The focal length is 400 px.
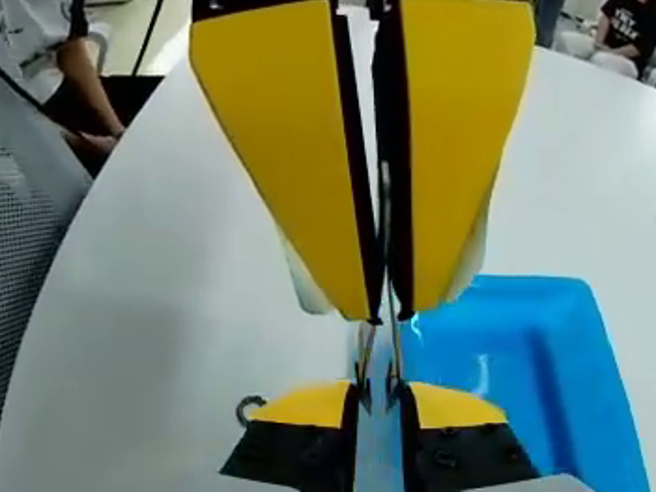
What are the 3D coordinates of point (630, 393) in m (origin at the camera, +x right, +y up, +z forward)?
(0.210, -0.115, 0.208)

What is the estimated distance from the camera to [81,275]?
23.6 centimetres

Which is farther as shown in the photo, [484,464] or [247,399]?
[247,399]

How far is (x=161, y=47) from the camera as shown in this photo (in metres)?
1.918

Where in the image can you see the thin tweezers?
[367,367]

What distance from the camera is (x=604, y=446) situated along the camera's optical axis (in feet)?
0.523

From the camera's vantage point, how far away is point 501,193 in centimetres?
32.6

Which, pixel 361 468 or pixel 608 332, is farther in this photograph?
pixel 608 332

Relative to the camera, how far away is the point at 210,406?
198 mm

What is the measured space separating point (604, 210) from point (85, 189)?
0.486 m

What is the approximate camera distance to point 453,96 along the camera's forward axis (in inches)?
1.98

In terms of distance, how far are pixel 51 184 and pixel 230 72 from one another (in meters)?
0.292

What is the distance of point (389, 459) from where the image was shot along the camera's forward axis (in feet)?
0.619

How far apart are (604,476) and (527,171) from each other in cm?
29.2

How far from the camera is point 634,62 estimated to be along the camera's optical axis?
1384 mm

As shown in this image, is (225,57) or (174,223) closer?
(225,57)

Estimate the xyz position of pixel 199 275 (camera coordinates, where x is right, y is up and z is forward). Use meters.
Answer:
(-0.084, -0.020, 0.249)

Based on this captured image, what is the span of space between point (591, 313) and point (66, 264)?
0.345 meters
